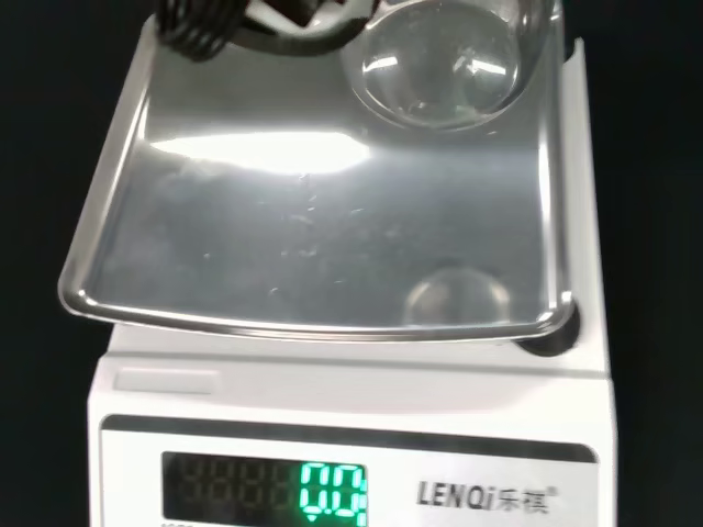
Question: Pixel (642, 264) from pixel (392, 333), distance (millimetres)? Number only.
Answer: 142

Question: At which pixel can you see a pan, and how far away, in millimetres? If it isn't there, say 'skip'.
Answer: (320, 219), 257 millimeters

